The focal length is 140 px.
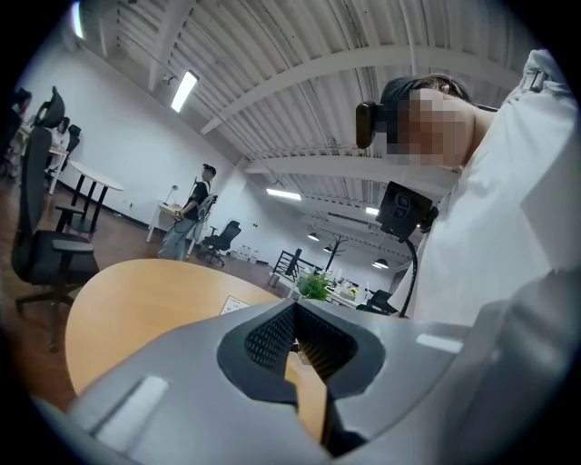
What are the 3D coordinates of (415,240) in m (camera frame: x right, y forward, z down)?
(3.813, 3.385, 0.274)

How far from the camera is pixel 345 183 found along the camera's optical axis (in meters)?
3.059

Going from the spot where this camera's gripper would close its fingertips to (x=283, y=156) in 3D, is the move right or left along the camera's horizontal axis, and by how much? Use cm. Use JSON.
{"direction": "left", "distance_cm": 21.1}

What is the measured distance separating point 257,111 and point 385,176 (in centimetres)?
250.6

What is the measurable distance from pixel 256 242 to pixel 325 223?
277.4 cm

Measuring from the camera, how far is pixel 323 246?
4.983m

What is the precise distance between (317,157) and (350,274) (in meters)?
4.080

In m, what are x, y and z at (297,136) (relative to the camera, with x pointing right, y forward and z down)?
(0.104, 2.311, -1.812)

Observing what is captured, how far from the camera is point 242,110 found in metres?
2.057

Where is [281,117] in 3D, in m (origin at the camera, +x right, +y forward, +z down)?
(-0.174, 1.985, -1.992)

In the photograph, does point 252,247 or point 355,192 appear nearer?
point 355,192

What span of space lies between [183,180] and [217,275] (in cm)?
340.9

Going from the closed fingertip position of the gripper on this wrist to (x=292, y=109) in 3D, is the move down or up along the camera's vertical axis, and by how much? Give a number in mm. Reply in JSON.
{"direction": "up", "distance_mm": 1987}

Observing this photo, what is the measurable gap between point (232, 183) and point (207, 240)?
1.838 metres

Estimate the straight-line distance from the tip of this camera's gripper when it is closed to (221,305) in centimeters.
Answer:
60.1

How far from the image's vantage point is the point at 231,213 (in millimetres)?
4064

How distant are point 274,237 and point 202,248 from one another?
292.1 cm

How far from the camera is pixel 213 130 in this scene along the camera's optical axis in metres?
2.894

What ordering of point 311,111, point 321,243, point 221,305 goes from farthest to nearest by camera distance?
1. point 321,243
2. point 311,111
3. point 221,305

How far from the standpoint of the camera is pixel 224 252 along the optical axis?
4124 millimetres

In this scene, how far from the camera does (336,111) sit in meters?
1.516

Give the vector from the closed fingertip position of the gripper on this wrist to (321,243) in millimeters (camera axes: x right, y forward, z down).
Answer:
(1112, 4922, 415)

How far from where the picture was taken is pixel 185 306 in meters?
0.390

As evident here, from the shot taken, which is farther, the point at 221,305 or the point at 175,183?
the point at 175,183

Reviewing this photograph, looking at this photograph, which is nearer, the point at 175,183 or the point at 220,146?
the point at 175,183

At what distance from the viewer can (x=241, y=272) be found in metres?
3.478

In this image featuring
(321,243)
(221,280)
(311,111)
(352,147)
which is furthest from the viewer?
(321,243)
